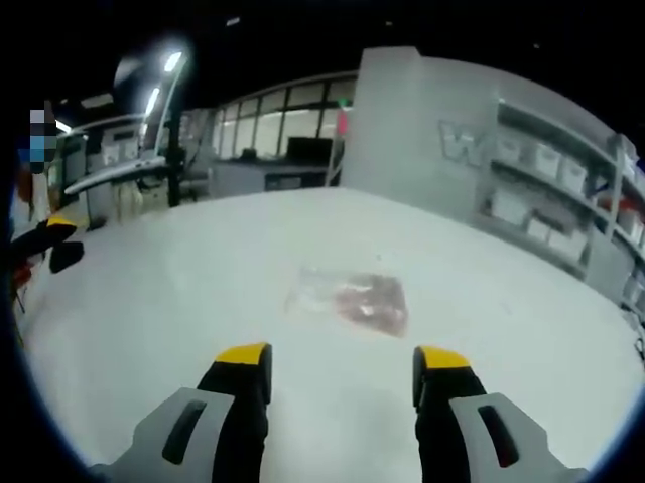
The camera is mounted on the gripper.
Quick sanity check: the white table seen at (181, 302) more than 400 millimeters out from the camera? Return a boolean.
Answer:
False
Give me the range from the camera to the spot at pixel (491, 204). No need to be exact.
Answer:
The camera is 161 centimeters from the spot at pixel (491, 204).
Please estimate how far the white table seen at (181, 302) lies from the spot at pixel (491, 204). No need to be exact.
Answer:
Around 223 centimeters.
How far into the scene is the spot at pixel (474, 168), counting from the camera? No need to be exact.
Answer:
Maybe 166 centimeters.
